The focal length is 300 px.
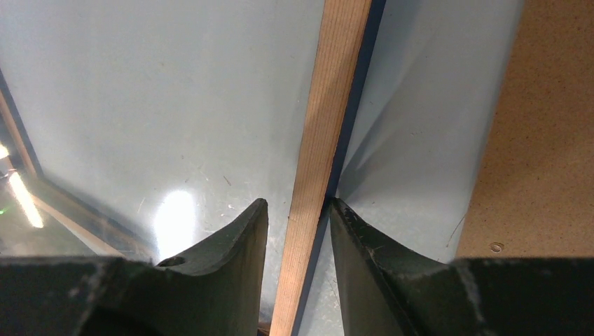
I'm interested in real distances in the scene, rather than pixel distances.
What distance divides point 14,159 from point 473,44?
18.41 inches

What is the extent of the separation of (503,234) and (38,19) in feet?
0.982

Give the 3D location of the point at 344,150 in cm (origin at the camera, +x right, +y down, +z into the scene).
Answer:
(2.0, -0.8, 13.4)

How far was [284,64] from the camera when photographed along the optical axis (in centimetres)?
13.2

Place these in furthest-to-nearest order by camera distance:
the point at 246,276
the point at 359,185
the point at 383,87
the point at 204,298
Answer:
the point at 359,185 → the point at 383,87 → the point at 246,276 → the point at 204,298

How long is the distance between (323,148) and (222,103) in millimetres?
66

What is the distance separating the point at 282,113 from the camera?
0.143 metres

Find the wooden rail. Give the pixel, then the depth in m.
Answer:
(336,84), 0.112 m

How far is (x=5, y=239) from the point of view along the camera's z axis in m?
0.396

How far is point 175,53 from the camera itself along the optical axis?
0.158m

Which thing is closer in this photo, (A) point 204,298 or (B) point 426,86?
(A) point 204,298

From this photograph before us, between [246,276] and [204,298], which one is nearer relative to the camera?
[204,298]

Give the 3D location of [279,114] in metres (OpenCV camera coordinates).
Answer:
(-0.009, -0.026, 0.145)

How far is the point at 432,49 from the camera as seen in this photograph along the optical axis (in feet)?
0.337

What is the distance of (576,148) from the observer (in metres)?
0.094

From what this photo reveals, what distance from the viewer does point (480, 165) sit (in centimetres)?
11.0

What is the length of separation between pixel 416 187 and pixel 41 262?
0.403 feet

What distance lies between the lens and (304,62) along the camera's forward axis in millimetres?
127
